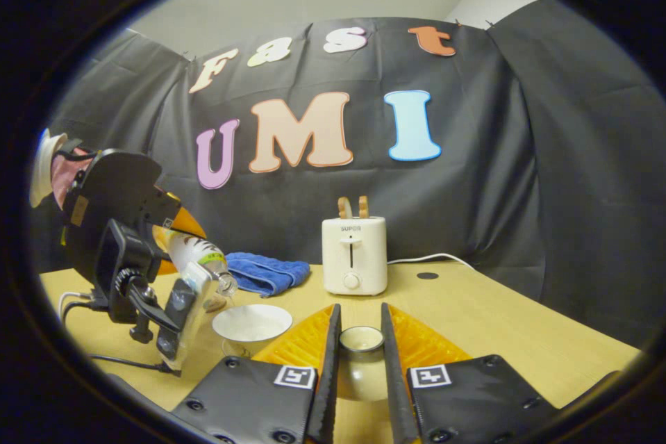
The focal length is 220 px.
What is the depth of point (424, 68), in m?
0.696
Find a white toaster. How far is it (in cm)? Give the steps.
Location: (354, 255)
Edges: (322, 257), (386, 255)
Size in pixels = √((386 - 322)² + (257 - 255)²) = 64 px
Physical size ≈ 13.6 cm
Distance = focal length · physical size / size in pixels = 220 · 13.6 / 64 = 46.8 cm
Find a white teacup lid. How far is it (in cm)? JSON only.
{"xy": [361, 364], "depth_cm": 9.4}
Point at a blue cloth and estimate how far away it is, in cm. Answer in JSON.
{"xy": [264, 272], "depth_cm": 47.4}
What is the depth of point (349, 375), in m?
0.087
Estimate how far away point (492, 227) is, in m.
0.696
